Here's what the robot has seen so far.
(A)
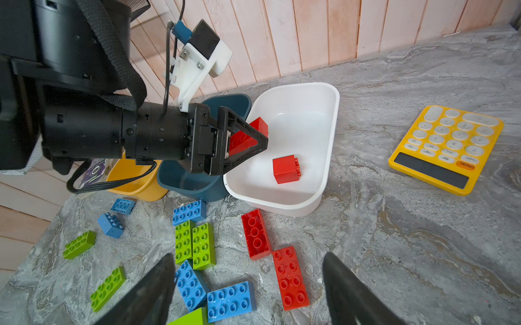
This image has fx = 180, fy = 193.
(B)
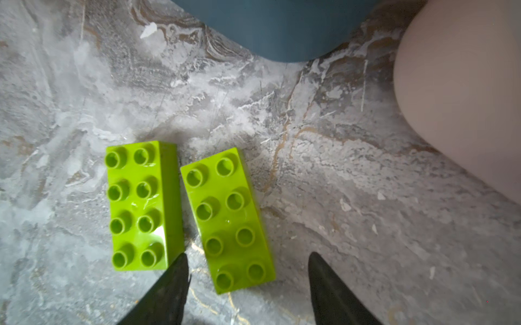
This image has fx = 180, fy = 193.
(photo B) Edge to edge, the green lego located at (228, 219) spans 1.2 in.
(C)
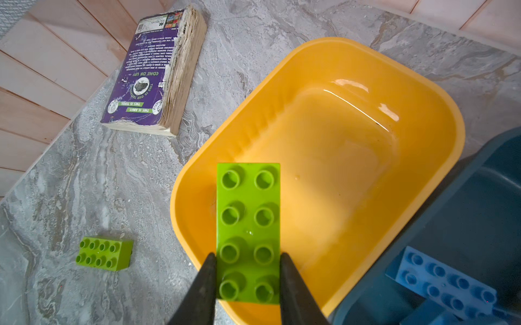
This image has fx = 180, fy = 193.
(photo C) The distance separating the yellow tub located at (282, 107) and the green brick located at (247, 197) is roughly 6.8 in.
